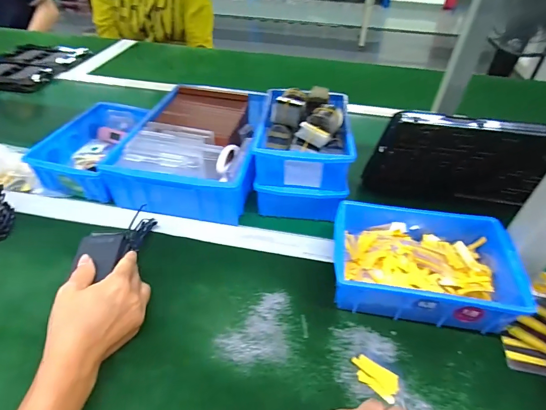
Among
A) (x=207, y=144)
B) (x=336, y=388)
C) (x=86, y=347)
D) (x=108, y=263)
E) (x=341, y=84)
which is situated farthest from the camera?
(x=341, y=84)

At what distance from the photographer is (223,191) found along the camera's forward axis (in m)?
0.458

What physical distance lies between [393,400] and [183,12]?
126.7 cm

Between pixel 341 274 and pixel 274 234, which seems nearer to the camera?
pixel 341 274

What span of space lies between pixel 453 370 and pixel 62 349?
0.376m

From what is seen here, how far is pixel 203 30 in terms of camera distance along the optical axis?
3.941ft

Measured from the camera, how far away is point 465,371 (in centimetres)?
35.5

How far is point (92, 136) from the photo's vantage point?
62.5 centimetres

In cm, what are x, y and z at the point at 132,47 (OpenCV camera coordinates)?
(-44.4, -49.7, 106.8)

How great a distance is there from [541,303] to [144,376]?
1.380 feet

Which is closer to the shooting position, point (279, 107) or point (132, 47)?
point (279, 107)

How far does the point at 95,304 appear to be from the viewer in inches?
12.37

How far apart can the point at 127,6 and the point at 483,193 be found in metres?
1.260

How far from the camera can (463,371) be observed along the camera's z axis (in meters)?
0.354

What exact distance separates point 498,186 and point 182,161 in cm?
49.5

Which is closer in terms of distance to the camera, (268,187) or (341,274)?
(341,274)

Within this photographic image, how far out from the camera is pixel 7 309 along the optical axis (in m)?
0.392

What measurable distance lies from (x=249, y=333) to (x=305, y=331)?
62 mm

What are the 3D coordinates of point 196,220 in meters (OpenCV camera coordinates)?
(-0.114, 0.024, 0.504)

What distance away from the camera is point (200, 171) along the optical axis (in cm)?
50.9

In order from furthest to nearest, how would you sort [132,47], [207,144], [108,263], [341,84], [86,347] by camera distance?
1. [132,47]
2. [341,84]
3. [207,144]
4. [108,263]
5. [86,347]

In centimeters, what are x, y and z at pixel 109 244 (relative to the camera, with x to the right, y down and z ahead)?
(-19.3, 4.7, 40.0)

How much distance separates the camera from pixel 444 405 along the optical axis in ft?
1.073
